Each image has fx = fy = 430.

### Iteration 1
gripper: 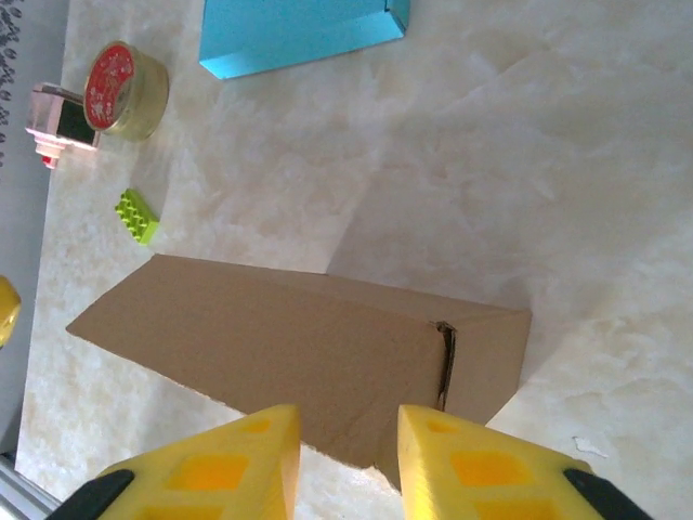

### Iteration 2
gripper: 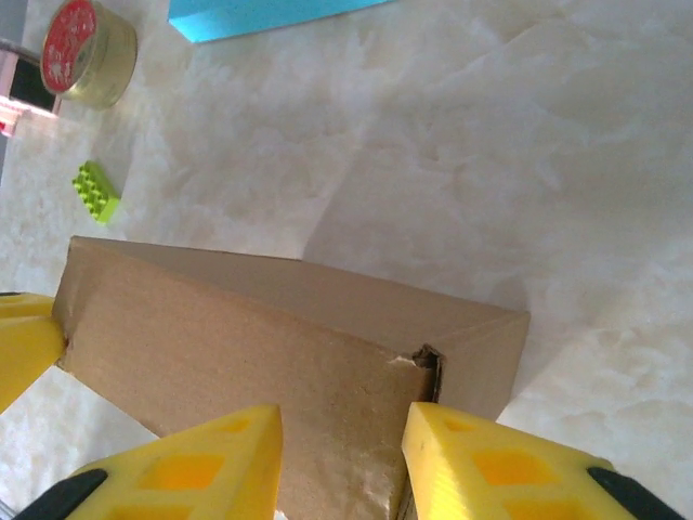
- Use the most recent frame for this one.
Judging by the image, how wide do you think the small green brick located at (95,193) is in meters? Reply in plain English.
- Just about 0.034 m.
